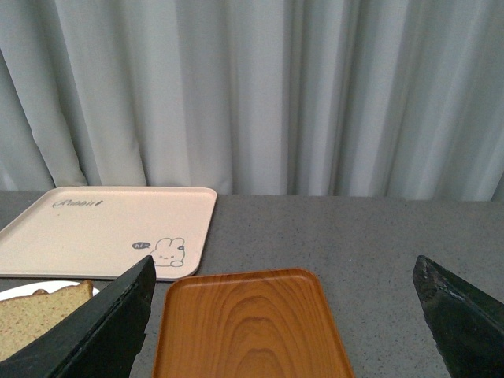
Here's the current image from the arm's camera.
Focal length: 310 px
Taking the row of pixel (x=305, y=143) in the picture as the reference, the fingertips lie below it.
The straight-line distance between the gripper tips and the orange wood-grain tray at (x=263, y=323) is 13.1 inches.
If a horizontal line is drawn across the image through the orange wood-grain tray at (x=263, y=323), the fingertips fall above it.
